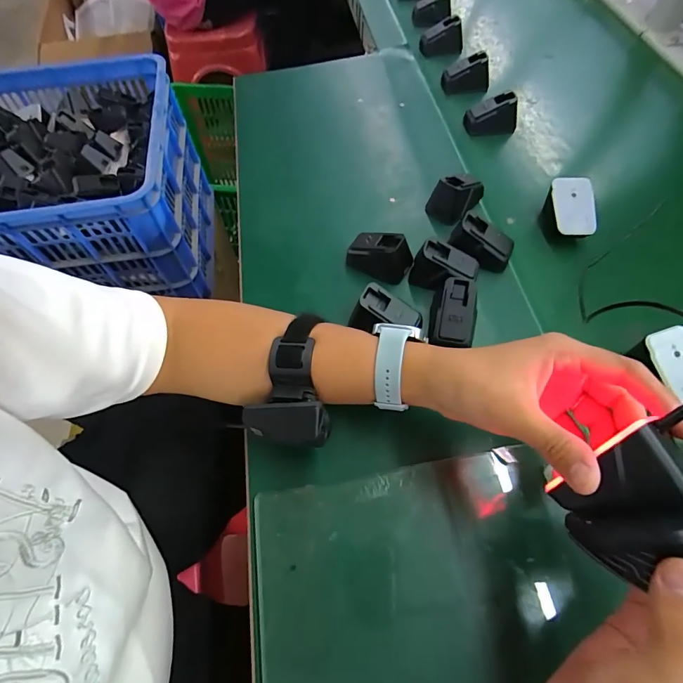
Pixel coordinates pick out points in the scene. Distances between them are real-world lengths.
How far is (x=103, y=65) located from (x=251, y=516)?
0.894 metres

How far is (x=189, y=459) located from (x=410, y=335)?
13.57 inches

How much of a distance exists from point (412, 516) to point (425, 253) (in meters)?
0.244

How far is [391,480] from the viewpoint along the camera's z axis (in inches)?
12.83

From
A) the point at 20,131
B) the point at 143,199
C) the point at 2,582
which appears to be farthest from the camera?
the point at 20,131

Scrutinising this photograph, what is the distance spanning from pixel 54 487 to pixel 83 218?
0.445m

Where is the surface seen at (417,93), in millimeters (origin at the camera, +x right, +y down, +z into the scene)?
(112, -368, 585)

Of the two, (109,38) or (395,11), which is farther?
(109,38)

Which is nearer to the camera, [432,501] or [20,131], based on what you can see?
[432,501]

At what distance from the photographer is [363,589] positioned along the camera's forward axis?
29.9cm

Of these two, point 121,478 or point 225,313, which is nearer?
point 225,313

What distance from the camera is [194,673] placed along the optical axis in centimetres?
38.8

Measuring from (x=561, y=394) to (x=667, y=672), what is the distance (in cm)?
14.8

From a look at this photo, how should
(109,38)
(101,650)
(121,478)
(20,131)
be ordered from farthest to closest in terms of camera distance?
(109,38) → (20,131) → (121,478) → (101,650)

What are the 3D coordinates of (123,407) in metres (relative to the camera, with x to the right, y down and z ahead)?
(-0.255, 0.077, 0.460)

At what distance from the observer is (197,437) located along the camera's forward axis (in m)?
0.494

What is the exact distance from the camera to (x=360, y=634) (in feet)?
0.937

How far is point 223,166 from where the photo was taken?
4.719ft

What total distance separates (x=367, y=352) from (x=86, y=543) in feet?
0.857

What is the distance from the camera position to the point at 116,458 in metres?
0.466

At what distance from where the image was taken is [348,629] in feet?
0.946

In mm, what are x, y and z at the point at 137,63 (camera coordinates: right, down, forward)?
(-393, -535, 757)

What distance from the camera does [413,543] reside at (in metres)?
0.306
